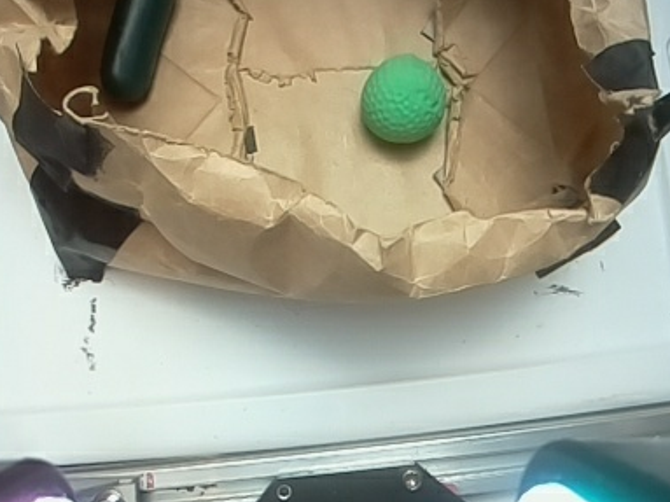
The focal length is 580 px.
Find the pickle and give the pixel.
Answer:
[140,28]

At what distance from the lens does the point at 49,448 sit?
0.972 feet

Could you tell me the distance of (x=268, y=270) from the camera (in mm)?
220

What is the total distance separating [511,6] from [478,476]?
253mm

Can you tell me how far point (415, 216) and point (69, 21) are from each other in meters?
0.187

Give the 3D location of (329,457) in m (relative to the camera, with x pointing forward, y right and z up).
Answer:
(0.302, -0.002, -0.110)

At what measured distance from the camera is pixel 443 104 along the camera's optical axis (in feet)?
1.015

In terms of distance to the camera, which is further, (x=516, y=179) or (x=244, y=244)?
(x=516, y=179)

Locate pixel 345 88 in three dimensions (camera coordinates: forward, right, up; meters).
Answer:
(0.321, 0.006, 0.089)

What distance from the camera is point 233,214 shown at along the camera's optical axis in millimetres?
196

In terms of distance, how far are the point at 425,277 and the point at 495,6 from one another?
193 millimetres

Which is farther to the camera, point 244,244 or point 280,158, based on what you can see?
point 280,158

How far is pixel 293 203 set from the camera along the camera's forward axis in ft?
0.643

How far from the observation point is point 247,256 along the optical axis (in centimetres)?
21.6

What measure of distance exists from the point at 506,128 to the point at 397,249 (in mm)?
147

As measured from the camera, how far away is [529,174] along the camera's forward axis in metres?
0.314

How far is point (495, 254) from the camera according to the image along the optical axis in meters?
0.214
